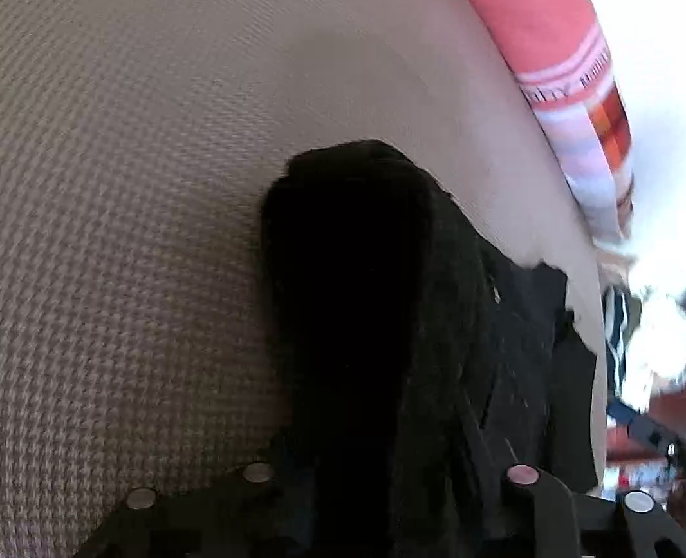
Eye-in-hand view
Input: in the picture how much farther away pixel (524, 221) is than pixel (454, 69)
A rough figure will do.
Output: 69 millimetres
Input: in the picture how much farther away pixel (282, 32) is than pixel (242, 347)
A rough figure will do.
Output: 28 millimetres
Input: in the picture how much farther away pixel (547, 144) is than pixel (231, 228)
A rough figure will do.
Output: 439 millimetres
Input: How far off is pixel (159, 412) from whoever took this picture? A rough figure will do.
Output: 86 millimetres
